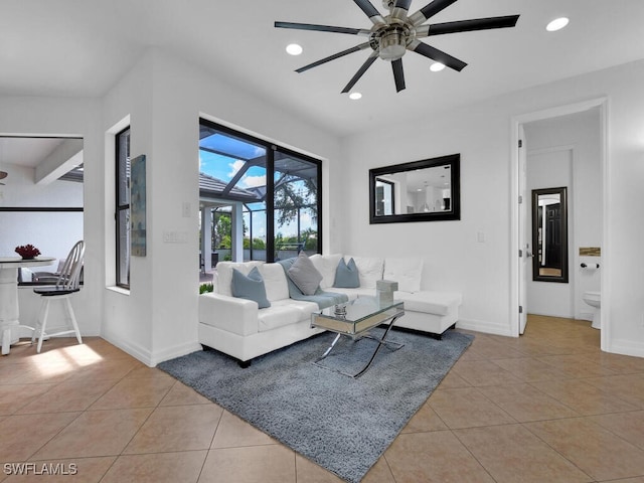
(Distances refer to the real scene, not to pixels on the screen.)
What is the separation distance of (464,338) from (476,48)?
290cm

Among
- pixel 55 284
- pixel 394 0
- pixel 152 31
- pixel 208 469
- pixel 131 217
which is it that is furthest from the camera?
pixel 55 284

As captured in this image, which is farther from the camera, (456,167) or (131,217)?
(456,167)

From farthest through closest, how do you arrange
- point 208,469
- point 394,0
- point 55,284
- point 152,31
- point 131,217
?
point 55,284
point 131,217
point 152,31
point 394,0
point 208,469

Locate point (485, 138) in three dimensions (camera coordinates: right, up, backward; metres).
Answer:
(2.00, 1.26, -3.75)

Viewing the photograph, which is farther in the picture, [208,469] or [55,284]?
[55,284]

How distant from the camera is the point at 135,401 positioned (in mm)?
2107

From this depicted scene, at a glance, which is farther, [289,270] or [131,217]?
[289,270]

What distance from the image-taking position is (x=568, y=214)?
441 centimetres

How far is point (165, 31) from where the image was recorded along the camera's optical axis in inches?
99.7

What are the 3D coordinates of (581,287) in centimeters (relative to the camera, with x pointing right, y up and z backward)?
(362, -64, -428)

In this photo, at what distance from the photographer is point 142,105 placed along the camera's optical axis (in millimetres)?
2854

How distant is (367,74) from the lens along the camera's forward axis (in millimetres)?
3207

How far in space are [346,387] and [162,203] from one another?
2.23 meters

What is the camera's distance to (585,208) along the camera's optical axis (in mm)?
4230

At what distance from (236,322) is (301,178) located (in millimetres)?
2728

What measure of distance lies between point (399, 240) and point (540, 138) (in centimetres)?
259

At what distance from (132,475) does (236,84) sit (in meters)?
3.43

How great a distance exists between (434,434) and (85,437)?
198 centimetres

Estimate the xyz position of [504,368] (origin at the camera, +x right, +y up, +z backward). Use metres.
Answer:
(1.58, -1.10, -2.64)

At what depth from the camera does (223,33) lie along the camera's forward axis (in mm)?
2551

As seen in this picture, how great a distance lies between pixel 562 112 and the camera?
3.29 m

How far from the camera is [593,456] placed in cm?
156
